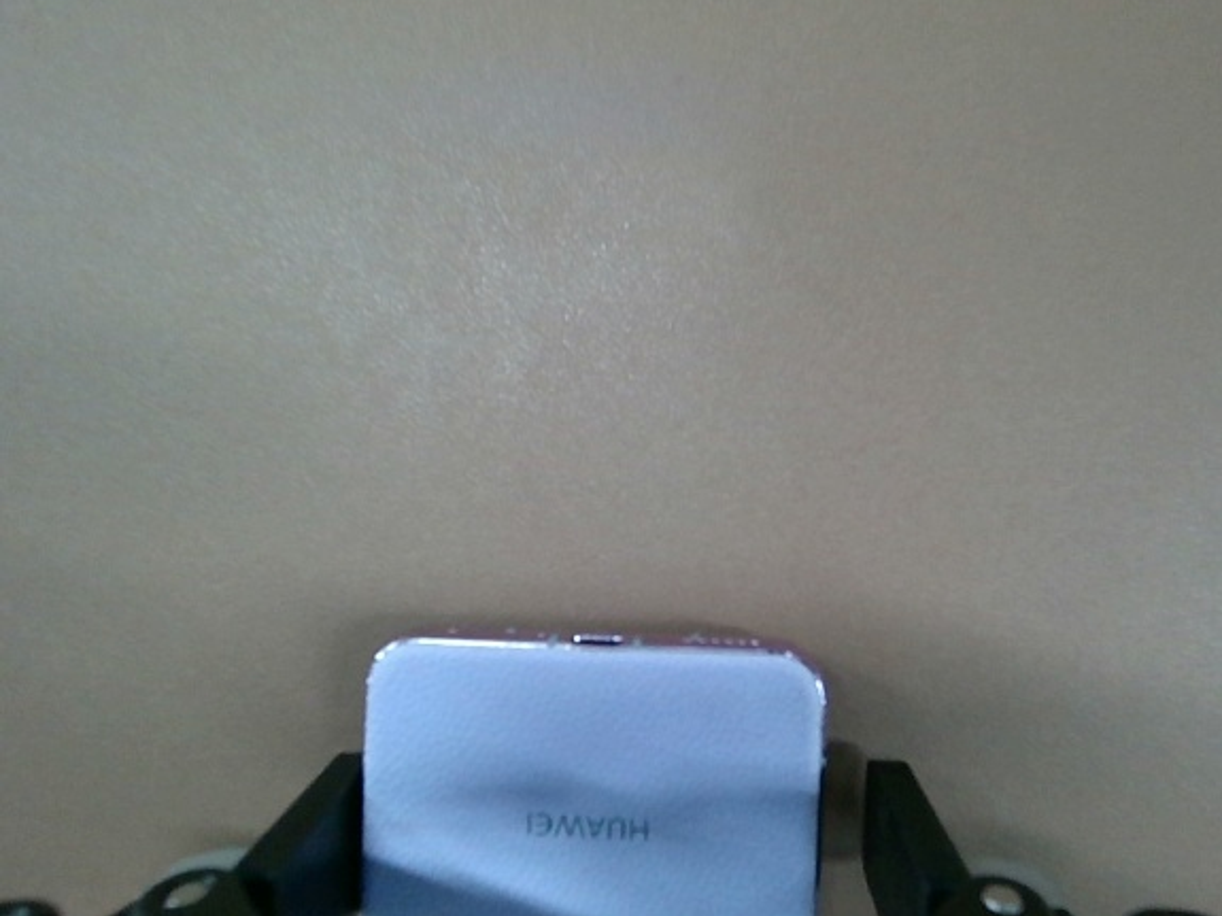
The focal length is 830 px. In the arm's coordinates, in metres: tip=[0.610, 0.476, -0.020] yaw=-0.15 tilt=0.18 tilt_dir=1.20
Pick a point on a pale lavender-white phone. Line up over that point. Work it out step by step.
Pale lavender-white phone: pixel (593, 806)
Spot straight below the gripper: (631, 778)
Gap right in the picture ≈ -0.005 m
Gap up in the picture ≈ 0.006 m, after correcting for the viewing angle (in raw pixels, the point is below the landing spot)
Picture right, in the arm's axes = (cos(yaw), sin(yaw)) = (cos(-0.15), sin(-0.15)) = (0.989, -0.149)
Picture up, in the arm's axes = (-sin(yaw), cos(yaw)) = (0.149, 0.989)
Move = gap right × picture right + gap up × picture up = -0.005 × (0.989, -0.149) + 0.006 × (0.149, 0.989) = (-0.004, 0.007) m
Goal = tip + move = (0.610, 0.476) + (-0.004, 0.007) = (0.606, 0.483) m
Length of the move = √((-0.004)² + 0.007²) = 0.008 m
Lined up before moving (within 0.02 m)? 0.008 < 0.02, so yes
